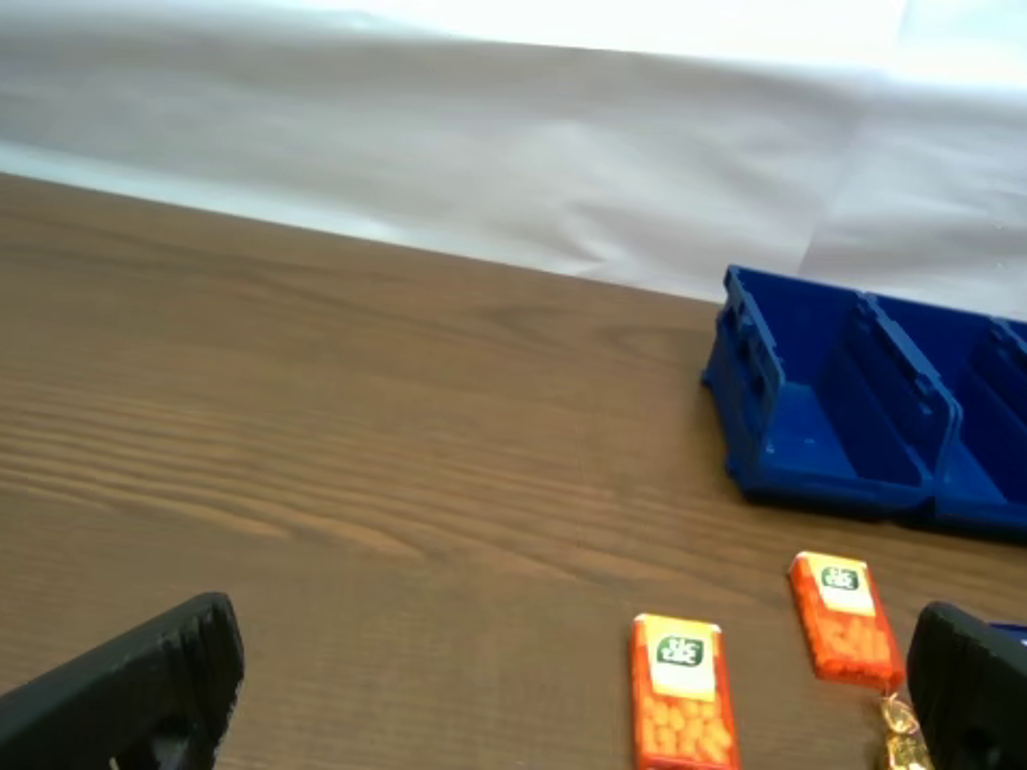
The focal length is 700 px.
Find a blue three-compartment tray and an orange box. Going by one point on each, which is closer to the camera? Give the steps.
Blue three-compartment tray: at (914, 409), depth ≈ 38.2 cm
Orange box: at (683, 704), depth ≈ 27.1 cm
Comparison: 27.1 < 38.2
Closer to the camera: orange box
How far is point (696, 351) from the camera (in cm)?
54.8
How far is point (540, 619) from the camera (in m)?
0.307
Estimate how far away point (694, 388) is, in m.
0.502
